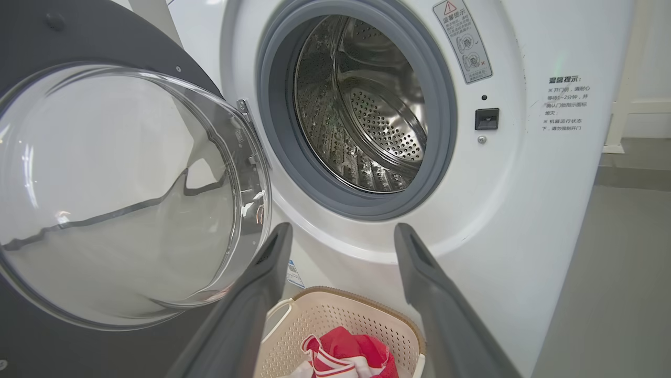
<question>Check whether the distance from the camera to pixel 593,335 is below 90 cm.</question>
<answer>yes</answer>
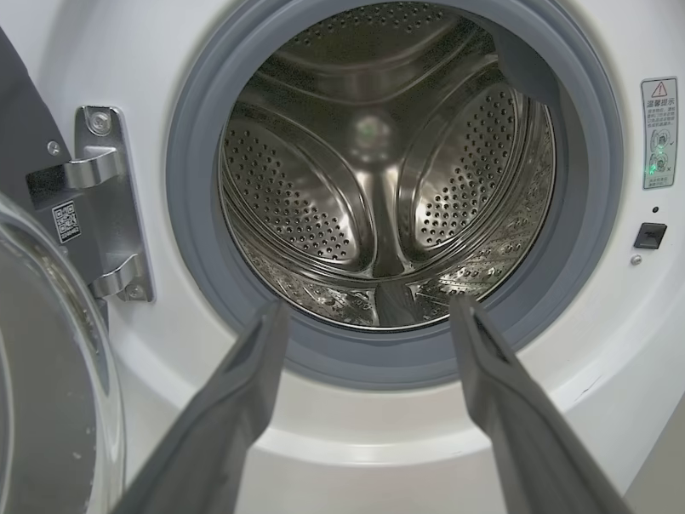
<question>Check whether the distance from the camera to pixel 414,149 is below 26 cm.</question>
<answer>no</answer>
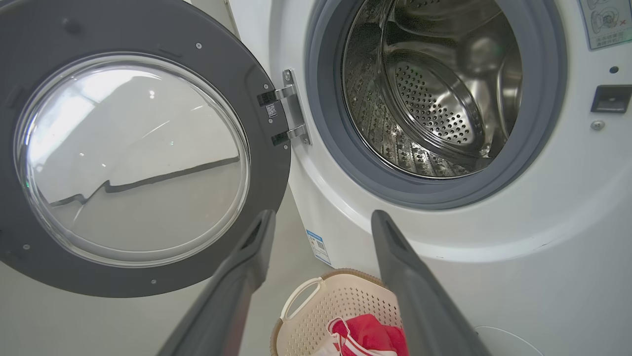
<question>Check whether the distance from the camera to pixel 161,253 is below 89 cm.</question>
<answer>yes</answer>
